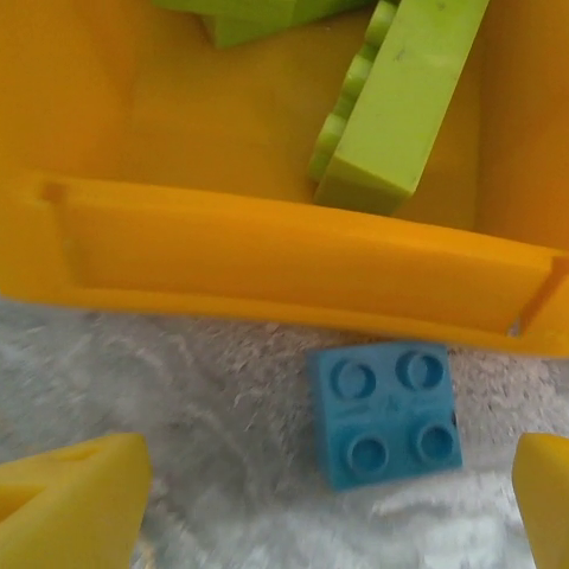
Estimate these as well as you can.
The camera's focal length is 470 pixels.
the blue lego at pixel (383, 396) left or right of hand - Right
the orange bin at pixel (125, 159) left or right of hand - Left
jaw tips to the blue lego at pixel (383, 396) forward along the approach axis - 1.6 centimetres
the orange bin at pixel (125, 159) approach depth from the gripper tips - 5.0 centimetres
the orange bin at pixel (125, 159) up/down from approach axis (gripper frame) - Up 5.0 centimetres
